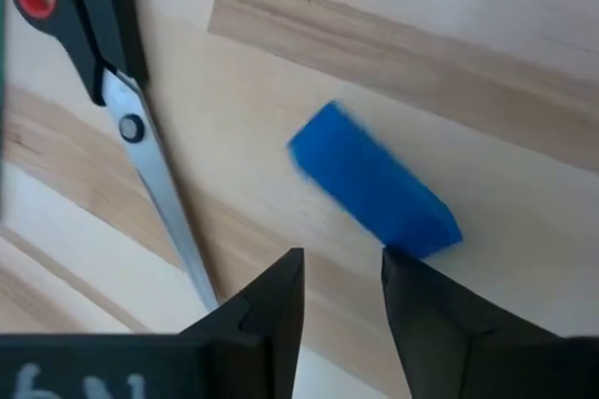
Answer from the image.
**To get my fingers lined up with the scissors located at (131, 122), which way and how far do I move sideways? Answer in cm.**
Roughly 7.6 cm left.

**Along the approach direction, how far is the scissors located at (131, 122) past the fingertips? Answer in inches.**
Roughly 1.5 in ahead of the tips.

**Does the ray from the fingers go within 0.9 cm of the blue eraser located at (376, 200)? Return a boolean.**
false

